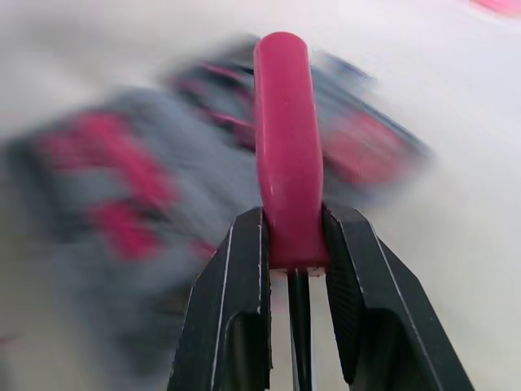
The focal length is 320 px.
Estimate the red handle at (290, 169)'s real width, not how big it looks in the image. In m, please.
0.019
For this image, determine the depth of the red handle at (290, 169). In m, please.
0.093
